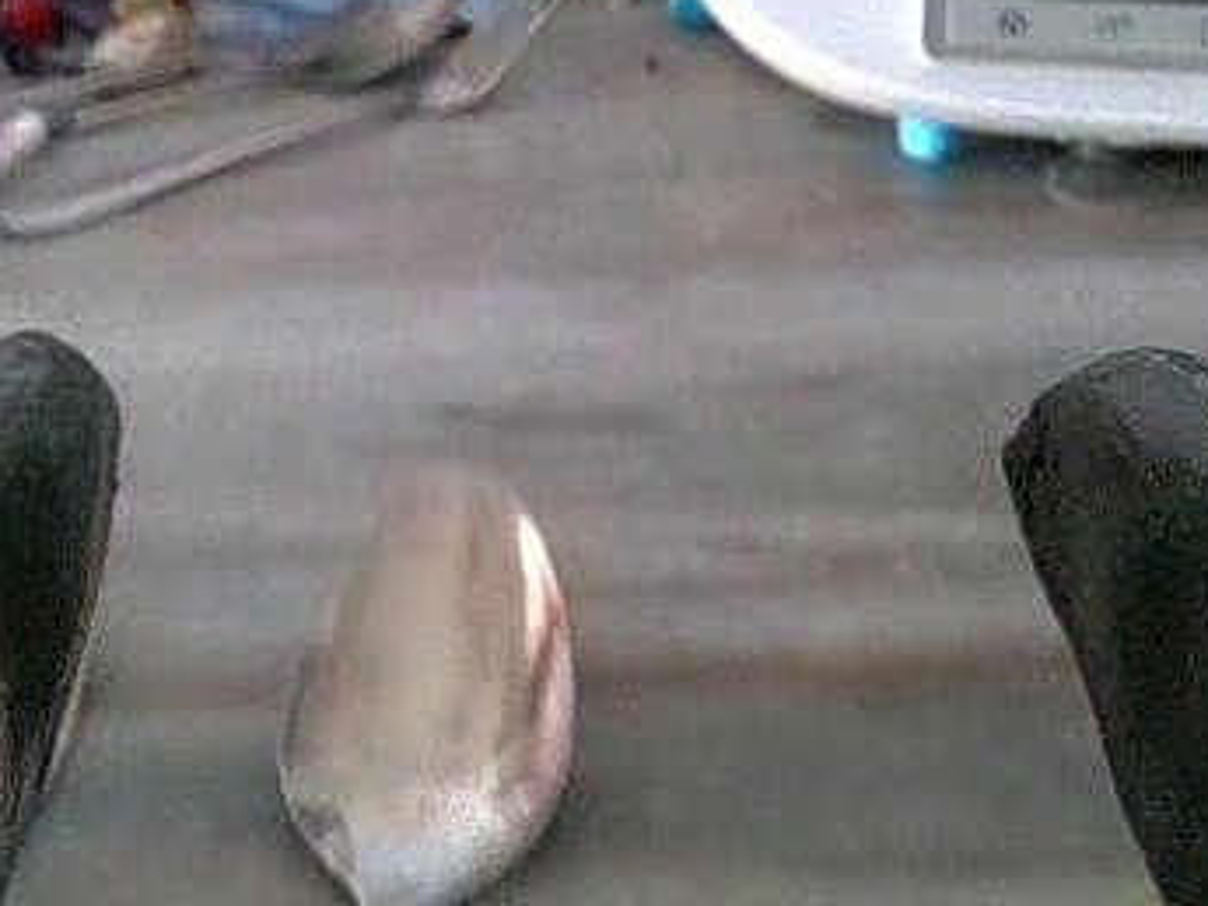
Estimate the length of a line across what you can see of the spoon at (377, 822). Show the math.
Physical span ≈ 3.2 cm
Endpoints: (280, 774), (493, 880)
Span in the image = sqrt((493 - 280)^2 + (880 - 774)^2) = 238 px
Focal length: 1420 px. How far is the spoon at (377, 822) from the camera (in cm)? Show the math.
Depth = focal length * physical span / span in the image = 1420 * 3.2 / 238 = 19.1 cm
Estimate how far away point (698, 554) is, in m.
0.23
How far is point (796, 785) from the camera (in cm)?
18.9
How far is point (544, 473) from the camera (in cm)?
25.3
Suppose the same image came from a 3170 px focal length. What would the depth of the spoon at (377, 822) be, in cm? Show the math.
Depth = focal length * physical span / span in the image = 3170 * 3.2 / 238 = 42.6 cm
